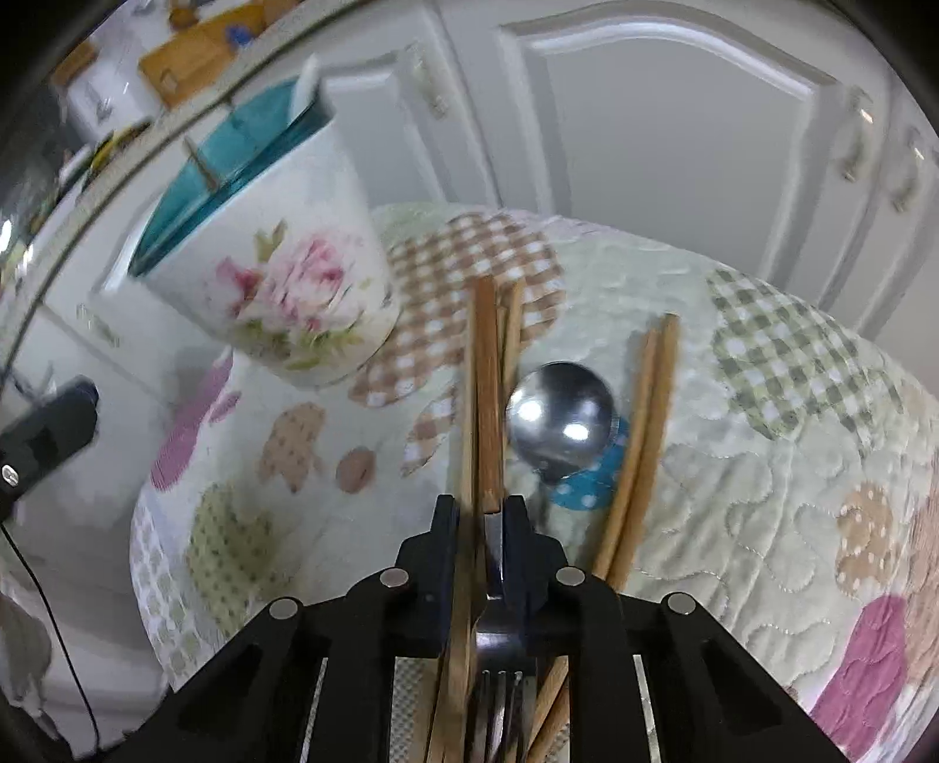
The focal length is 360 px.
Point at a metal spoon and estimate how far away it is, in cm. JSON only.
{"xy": [558, 411], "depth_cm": 12.1}
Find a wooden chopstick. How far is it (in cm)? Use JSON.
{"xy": [663, 377], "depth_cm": 12.8}
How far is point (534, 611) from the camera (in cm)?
7.2
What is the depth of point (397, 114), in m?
0.333
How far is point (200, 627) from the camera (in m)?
0.134
